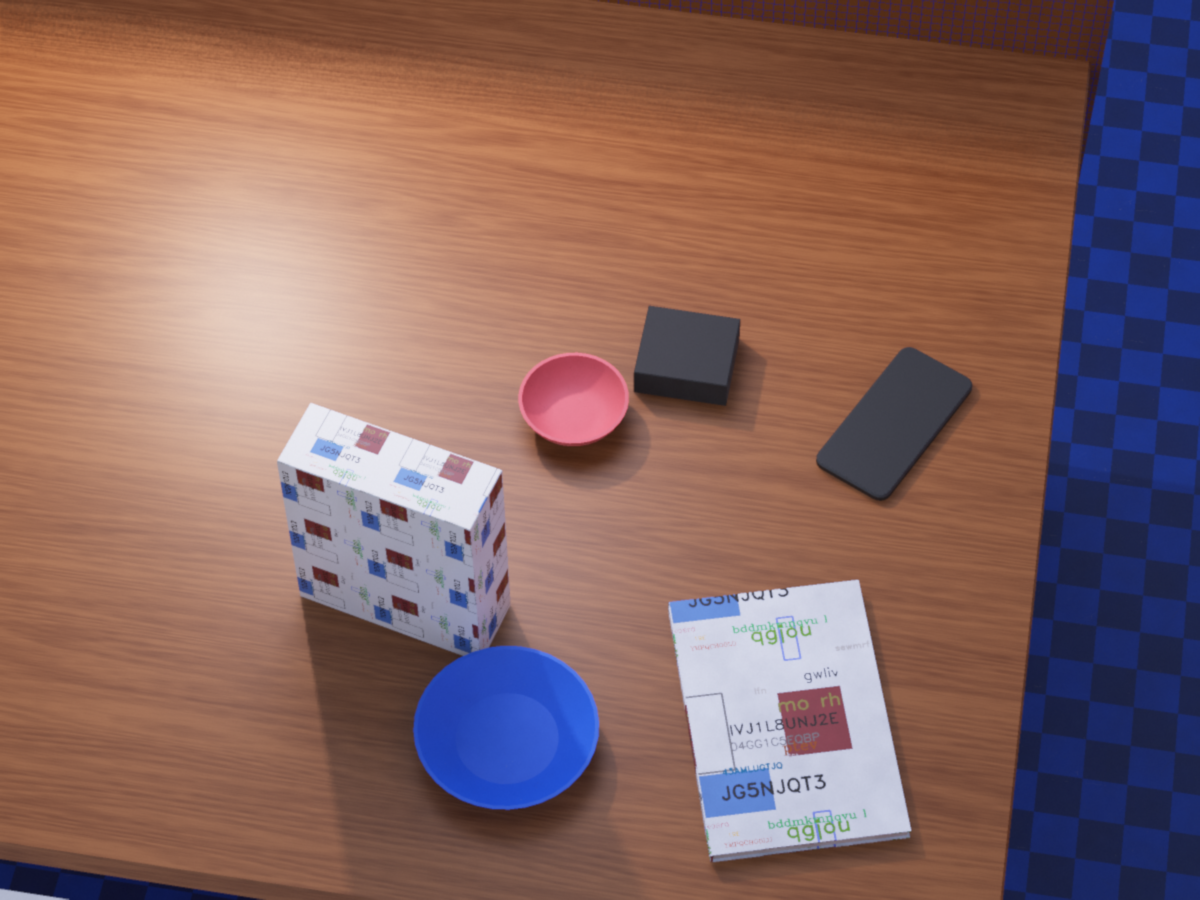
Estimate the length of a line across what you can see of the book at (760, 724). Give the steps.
Real size: about 15.8 cm
Endpoints: (689, 736), (883, 704)
Size in pixels = sqrt((883 - 689)^2 + (736 - 704)^2) = 197 px
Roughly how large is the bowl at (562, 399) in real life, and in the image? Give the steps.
Real size: about 9.2 cm
Endpoints: (519, 399), (628, 399)
Size in pixels = 628 - 519 = 109 px
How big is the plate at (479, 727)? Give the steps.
Real size: about 14.5 cm
Endpoints: (414, 727), (598, 727)
Size in pixels = 598 - 414 = 184 px
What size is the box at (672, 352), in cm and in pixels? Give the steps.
Real size: about 8.2 cm
Endpoints: (639, 348), (734, 362)
Size in pixels = sqrt((734 - 639)^2 + (362 - 348)^2) = 96 px
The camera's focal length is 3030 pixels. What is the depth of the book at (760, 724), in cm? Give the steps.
Depth = focal length * real size / size in pixels = 3030 * 15.8 / 197 = 243.0 cm
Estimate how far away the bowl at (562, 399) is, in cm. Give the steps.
Depth = focal length * real size / size in pixels = 3030 * 9.2 / 109 = 255.7 cm
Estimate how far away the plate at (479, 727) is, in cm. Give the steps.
Depth = focal length * real size / size in pixels = 3030 * 14.5 / 184 = 238.8 cm
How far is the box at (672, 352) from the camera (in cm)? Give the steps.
Depth = focal length * real size / size in pixels = 3030 * 8.2 / 96 = 258.8 cm
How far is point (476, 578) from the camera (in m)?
2.346
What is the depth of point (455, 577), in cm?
235.1
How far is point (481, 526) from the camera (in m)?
2.309
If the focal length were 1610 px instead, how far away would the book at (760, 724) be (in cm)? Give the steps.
Depth = focal length * real size / size in pixels = 1610 * 15.8 / 197 = 129.1 cm
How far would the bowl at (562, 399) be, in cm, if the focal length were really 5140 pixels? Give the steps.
Depth = focal length * real size / size in pixels = 5140 * 9.2 / 109 = 433.8 cm
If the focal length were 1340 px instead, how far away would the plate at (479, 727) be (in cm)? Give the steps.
Depth = focal length * real size / size in pixels = 1340 * 14.5 / 184 = 105.6 cm
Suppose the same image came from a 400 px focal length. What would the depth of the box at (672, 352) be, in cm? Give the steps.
Depth = focal length * real size / size in pixels = 400 * 8.2 / 96 = 34.2 cm
